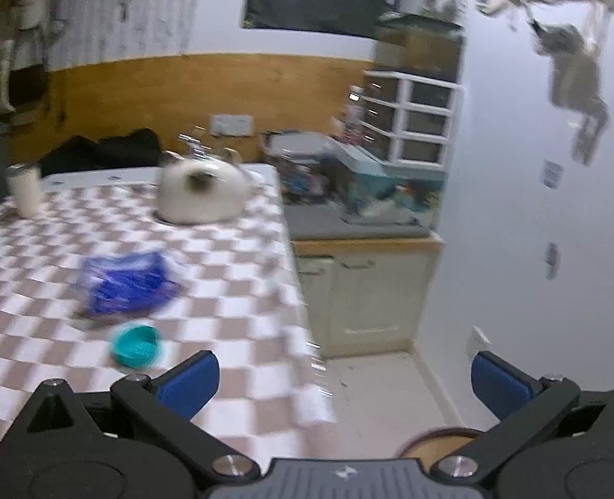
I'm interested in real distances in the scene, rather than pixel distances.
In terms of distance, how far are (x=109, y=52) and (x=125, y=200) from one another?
1067mm

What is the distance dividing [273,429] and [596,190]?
2.365 ft

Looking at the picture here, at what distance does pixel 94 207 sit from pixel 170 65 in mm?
994

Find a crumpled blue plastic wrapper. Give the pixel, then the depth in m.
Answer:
[127,282], 0.422 m

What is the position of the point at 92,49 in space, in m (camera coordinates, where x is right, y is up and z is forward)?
(-0.955, 0.868, 1.307)

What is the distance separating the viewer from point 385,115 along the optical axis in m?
1.142

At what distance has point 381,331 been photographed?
4.612ft

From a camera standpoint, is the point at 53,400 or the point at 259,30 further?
the point at 259,30

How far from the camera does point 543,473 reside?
1.87 inches

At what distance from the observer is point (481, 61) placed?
0.953m

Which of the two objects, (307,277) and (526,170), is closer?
(526,170)

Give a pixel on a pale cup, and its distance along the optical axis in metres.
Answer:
(25, 190), 0.631 metres

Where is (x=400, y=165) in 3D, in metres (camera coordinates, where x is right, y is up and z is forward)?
(0.290, 0.266, 1.162)

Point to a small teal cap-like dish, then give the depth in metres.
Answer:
(137, 344), 0.356 metres

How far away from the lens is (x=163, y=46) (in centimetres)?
137.4

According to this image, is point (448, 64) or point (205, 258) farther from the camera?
point (448, 64)

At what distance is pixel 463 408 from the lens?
3.510ft

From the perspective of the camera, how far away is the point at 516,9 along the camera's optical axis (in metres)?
0.752

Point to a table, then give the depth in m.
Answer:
(244,302), 0.444 m

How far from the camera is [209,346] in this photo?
0.370 meters

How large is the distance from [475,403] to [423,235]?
1.912 ft
